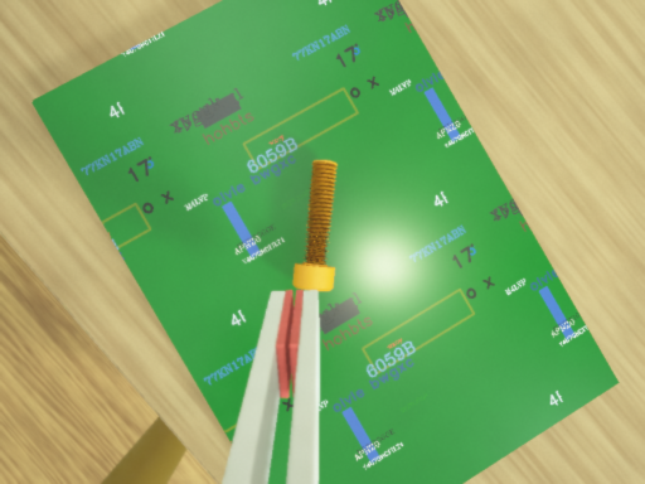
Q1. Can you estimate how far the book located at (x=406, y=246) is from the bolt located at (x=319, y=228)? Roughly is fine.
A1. 4 centimeters

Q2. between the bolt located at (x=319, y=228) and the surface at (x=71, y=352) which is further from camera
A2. the surface at (x=71, y=352)

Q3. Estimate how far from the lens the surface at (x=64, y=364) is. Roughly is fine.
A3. 103 centimeters

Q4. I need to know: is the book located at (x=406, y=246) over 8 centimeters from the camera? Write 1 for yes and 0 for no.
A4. 1

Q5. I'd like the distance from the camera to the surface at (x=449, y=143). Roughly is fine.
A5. 15 centimeters

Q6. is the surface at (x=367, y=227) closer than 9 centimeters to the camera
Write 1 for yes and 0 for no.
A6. 0

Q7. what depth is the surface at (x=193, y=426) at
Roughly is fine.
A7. 15 centimeters

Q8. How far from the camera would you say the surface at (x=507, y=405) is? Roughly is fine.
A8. 15 centimeters

